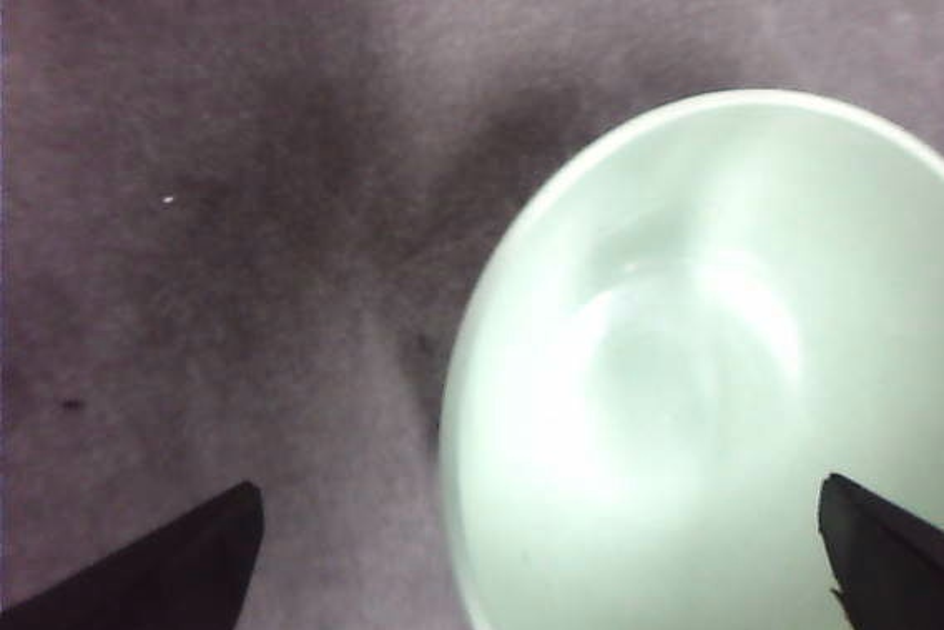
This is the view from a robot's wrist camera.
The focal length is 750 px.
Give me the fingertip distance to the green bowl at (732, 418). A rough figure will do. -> 4 in
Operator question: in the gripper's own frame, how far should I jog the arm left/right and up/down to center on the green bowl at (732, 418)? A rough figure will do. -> right 2 in; down 1 in
